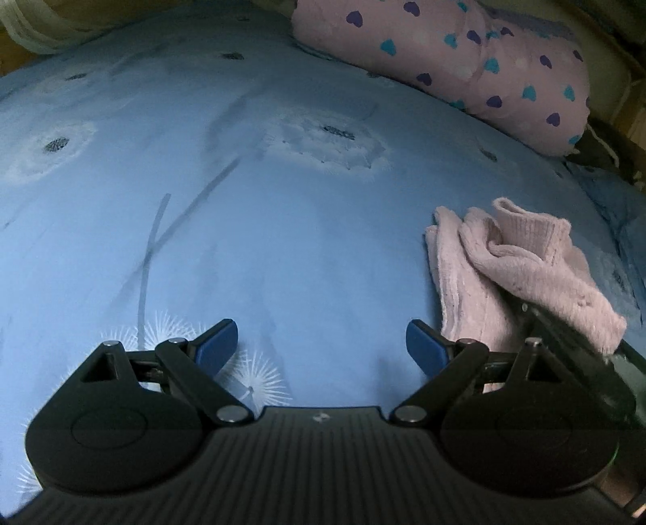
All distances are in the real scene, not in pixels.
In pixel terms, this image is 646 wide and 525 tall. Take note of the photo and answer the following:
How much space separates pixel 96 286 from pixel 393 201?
288 mm

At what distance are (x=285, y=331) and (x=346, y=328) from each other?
4.3cm

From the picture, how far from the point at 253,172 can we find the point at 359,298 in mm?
163

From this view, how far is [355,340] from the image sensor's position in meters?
0.20

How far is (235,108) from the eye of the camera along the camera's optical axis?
36.8 centimetres

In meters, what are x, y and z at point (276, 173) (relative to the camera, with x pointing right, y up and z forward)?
(-0.047, 0.082, 0.296)

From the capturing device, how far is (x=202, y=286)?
0.20 m

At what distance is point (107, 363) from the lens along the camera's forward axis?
7.8cm

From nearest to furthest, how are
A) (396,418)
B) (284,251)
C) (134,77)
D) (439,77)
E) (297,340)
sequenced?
(396,418)
(297,340)
(284,251)
(134,77)
(439,77)

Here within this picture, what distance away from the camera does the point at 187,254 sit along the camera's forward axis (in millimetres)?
209

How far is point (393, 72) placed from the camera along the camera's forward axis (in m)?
0.65

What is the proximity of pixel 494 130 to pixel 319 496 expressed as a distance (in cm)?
86.9

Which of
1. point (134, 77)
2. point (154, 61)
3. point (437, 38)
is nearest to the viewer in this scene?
point (134, 77)

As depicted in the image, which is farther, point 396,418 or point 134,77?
point 134,77

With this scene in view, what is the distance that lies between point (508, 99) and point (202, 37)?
2.732 feet

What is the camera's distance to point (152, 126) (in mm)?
303

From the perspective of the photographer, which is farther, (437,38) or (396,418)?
(437,38)

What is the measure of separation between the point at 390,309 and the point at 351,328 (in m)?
0.04

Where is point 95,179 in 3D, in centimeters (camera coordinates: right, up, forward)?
(-22.7, 7.5, 23.2)

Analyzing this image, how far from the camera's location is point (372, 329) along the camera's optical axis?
20.7cm

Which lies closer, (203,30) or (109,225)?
(109,225)

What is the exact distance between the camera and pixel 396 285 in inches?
9.38

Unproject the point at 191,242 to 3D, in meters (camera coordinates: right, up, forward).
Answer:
(-0.100, 0.010, 0.217)
